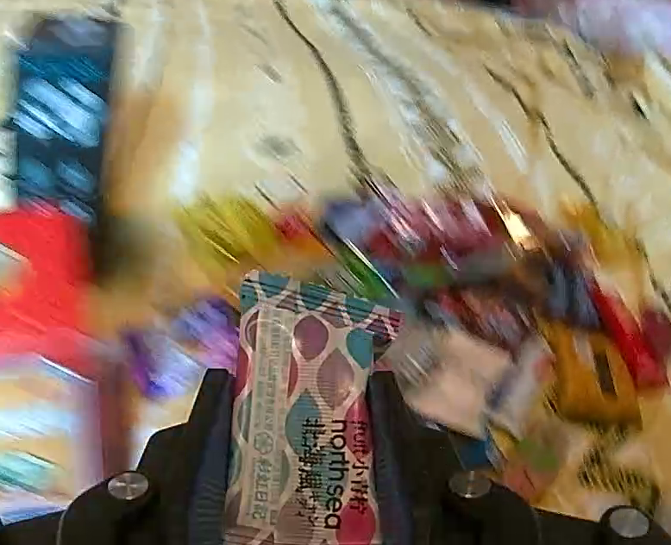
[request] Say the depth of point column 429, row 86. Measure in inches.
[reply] 32.2 in
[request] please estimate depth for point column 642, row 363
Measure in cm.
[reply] 39.3 cm
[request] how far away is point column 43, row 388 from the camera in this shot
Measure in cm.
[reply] 15.2 cm
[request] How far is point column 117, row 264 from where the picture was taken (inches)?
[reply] 15.4 in
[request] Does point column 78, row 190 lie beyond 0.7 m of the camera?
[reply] no
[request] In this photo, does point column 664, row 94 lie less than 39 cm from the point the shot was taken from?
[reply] no
